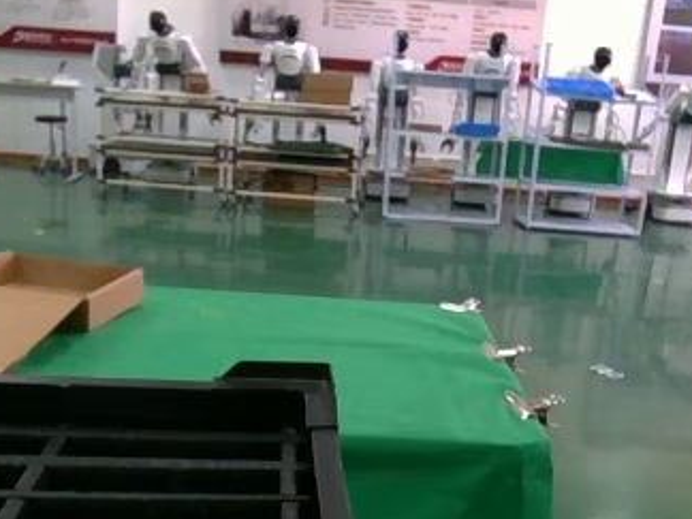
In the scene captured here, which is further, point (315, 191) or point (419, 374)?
point (315, 191)

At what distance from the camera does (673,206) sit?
7.718 metres

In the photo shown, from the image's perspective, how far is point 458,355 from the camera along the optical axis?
46.95 inches

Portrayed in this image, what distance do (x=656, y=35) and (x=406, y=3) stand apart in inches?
90.97

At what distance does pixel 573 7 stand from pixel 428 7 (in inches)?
52.85

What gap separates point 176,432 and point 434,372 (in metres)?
0.643

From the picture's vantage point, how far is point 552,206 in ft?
24.450

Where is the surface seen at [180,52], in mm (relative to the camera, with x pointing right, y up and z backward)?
(-1371, 1701, -7199)

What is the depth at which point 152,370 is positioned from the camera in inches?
41.71

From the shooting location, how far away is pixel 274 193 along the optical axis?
23.610ft

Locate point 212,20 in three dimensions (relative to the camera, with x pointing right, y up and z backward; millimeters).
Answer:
(-1253, 2229, -8193)

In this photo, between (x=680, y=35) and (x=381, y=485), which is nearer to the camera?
(x=381, y=485)

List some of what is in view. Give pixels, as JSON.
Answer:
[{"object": "floor", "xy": [690, 379]}]

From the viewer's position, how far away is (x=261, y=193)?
715.1 centimetres

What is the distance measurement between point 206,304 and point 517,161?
19.411ft

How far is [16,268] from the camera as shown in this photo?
139.4 centimetres

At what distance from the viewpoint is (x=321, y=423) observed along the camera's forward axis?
492 millimetres

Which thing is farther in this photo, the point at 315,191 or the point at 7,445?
the point at 315,191
